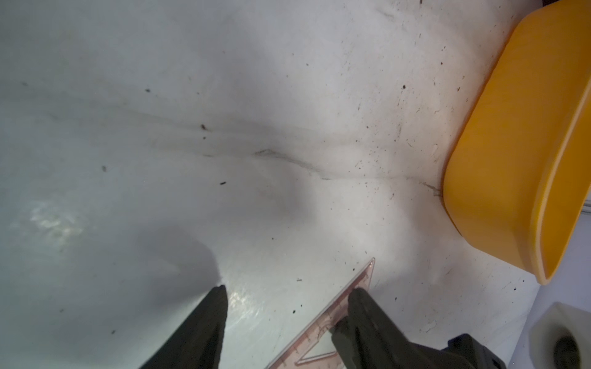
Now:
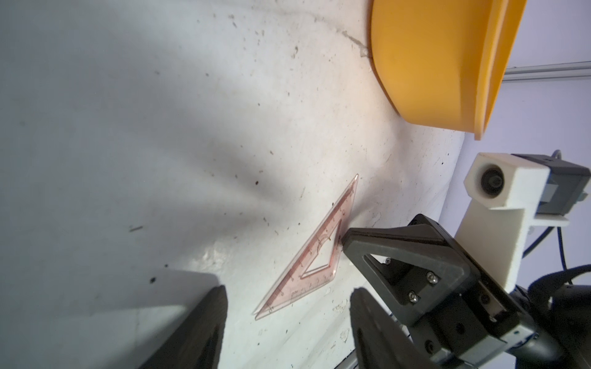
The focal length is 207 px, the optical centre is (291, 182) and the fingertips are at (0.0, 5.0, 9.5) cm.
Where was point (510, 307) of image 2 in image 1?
out of view
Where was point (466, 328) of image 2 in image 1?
out of view
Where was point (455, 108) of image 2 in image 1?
[514, 253]
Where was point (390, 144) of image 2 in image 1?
[451, 256]
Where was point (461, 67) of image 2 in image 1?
[514, 227]
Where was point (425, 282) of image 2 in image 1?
out of view
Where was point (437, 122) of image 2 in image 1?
[499, 255]
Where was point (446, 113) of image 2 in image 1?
[507, 253]
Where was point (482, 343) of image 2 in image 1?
out of view
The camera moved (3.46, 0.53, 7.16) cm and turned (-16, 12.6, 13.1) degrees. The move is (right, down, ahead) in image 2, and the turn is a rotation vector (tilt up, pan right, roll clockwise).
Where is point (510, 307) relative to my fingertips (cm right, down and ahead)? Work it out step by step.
Match in image 1: out of view, so can't triangulate
Depth ≈ 13.6 cm
Right of the camera ≈ 14.5 cm
Down from the camera ≈ 7.7 cm
From the fingertips = (right, down, depth) - fingertips = (14.5, 7.7, 13.6) - (0.0, 5.0, 9.5) = (14.5, 2.7, 4.1) cm
Would closing now pinch that exact spot? no
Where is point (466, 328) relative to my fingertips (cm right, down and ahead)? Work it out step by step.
Match in image 1: out of view, so can't triangulate
Depth ≈ 14.6 cm
Right of the camera ≈ 12.4 cm
Down from the camera ≈ 9.7 cm
From the fingertips = (right, down, depth) - fingertips = (12.4, 9.7, 14.6) - (0.0, 5.0, 9.5) = (12.4, 4.7, 5.1) cm
Would closing now pinch that exact spot? no
